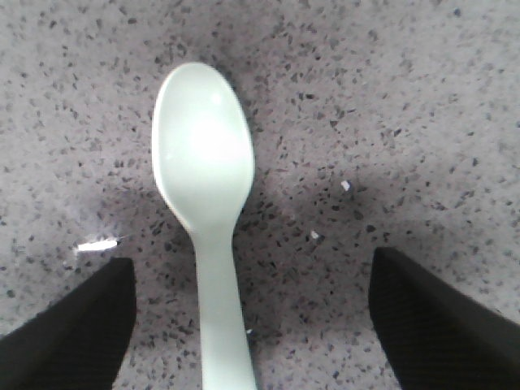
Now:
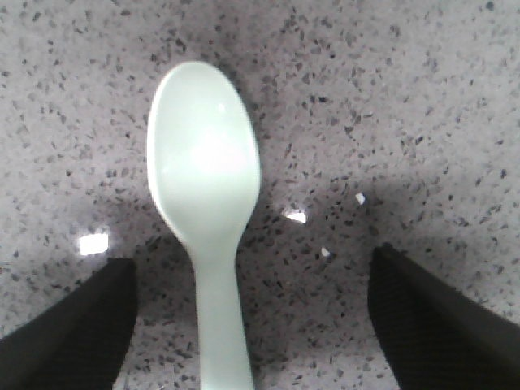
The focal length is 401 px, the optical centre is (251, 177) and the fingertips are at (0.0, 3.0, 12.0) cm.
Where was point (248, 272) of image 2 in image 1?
[244, 254]
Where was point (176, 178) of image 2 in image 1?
[178, 167]
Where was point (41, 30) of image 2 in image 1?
[56, 36]
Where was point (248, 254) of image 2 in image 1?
[244, 237]
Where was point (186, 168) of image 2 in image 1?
[187, 158]
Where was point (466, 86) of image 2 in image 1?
[438, 84]
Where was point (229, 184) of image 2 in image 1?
[226, 172]
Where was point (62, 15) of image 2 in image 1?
[76, 23]
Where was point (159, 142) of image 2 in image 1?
[163, 135]
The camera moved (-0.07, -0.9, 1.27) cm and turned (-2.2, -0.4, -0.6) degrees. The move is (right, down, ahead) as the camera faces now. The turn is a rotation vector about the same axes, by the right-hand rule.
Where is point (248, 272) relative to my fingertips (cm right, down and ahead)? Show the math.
Match in image 1: (244, 254)
Lens distortion: small
With the camera's turn undone = (244, 254) rotated by (2.2, 0.4, 0.6) degrees = (246, 238)
Shift in y = 238 - 272 = -34 px
Pixels from centre = 238 - 177 = 61 px
Depth = (focal length × move down - pixels from centre × move ahead) / shift = (401 × (-0.9) - 61 × 1.27) / (-34) = (-360.9 - 77.47) / (-34) = -438.37 / (-34) = 12.9 cm
Right of the camera = (x - centre x) × depth / focal length = (248 - 251) × 12.9 / 401 = -0.1 cm
Down from the camera = (y - centre y) × depth / focal length = (272 - 177) × 12.9 / 401 = 3.1 cm
Offset = (right, down, depth) - fingertips = (-0.1, 3.1, 12.9) - (0.0, 3.0, 12.0) = (-0.1, 0.1, 0.9) cm
Is that point where the fingertips would close? maybe
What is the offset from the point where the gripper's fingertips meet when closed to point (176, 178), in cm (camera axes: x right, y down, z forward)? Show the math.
Match in image 1: (178, 167)
Lens distortion: small
With the camera's turn undone = (178, 167) rotated by (2.2, 0.4, 0.6) degrees = (181, 151)
Shift in y = 151 - 178 = -27 px
Pixels from centre = 151 - 177 = -26 px
Depth = (focal length × move down - pixels from centre × move ahead) / shift = (401 × (-0.9) - (-26) × 1.27) / (-27) = (-360.9 - (-33.02)) / (-27) = -327.88 / (-27) = 12.1 cm
Right of the camera = (x - centre x) × depth / focal length = (176 - 251) × 12.1 / 401 = -2.3 cm
Down from the camera = (y - centre y) × depth / focal length = (178 - 177) × 12.1 / 401 = 0.0 cm
Offset = (right, down, depth) - fingertips = (-2.3, 0.0, 12.1) - (0.0, 3.0, 12.0) = (-2.3, -3.0, 0.1) cm
Is that point where the fingertips would close? no
